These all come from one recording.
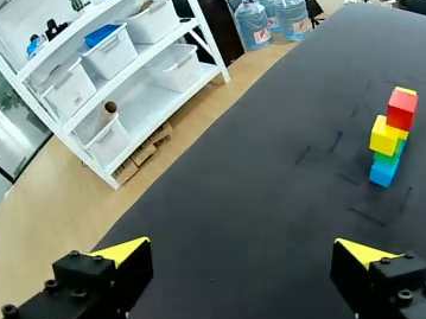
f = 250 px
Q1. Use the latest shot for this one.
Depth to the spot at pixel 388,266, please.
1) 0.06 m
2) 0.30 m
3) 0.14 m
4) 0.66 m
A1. 1) 0.06 m

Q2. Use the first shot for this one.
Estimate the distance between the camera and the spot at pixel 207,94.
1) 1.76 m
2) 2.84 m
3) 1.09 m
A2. 1) 1.76 m

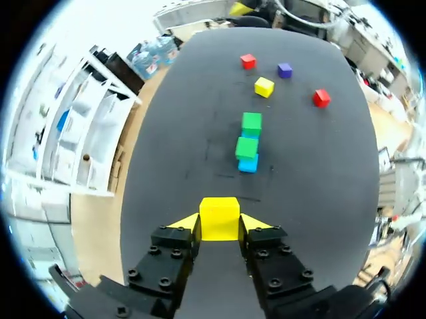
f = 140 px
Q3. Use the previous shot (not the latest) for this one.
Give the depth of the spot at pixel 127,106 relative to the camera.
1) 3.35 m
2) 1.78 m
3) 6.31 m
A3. 2) 1.78 m

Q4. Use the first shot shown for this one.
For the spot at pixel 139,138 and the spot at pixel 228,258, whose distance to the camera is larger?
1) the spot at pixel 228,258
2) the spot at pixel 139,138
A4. 2) the spot at pixel 139,138

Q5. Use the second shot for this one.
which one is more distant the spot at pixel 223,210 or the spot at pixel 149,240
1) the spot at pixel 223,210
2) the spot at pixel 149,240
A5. 2) the spot at pixel 149,240

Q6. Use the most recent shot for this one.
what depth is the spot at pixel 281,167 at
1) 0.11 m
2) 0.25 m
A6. 2) 0.25 m

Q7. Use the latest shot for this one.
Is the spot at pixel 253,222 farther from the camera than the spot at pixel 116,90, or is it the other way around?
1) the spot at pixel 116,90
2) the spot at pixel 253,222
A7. 1) the spot at pixel 116,90

